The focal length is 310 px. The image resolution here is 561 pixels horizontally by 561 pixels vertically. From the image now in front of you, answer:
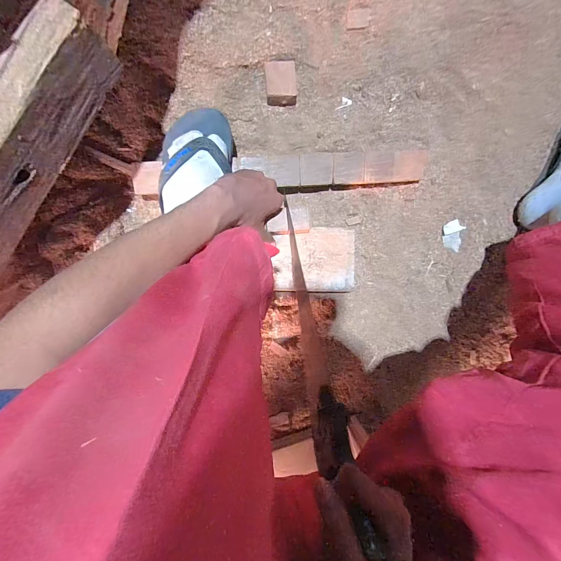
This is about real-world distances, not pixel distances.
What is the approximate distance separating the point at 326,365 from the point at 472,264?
0.347 meters

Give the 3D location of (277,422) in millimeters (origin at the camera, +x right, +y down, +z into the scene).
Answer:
(-6, 288, 617)

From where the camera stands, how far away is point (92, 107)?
350 millimetres

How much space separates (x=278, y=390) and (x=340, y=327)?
178 mm

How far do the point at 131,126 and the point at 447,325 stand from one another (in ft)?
2.285

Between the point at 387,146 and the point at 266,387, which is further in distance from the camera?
the point at 266,387

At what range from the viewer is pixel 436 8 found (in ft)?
1.779

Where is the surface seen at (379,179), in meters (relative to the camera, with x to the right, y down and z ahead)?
(0.176, -0.180, 0.545)

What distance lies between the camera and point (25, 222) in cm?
36.4

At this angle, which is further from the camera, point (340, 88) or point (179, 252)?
point (340, 88)

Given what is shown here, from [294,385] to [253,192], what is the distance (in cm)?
38.9

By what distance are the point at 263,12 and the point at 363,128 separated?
0.258m

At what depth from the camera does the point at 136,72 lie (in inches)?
19.63

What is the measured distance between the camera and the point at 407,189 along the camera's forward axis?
0.570 meters

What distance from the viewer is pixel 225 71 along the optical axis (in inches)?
20.49

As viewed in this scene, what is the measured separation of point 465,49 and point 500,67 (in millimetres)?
76

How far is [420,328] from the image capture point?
615 mm

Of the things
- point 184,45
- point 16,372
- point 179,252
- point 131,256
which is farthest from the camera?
point 184,45

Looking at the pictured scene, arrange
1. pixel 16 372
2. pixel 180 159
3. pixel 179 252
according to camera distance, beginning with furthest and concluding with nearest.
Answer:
pixel 180 159 → pixel 179 252 → pixel 16 372

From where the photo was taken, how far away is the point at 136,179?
1.651 ft

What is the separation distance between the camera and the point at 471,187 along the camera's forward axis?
23.25 inches

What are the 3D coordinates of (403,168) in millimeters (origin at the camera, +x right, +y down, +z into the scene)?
(227, -206, 561)
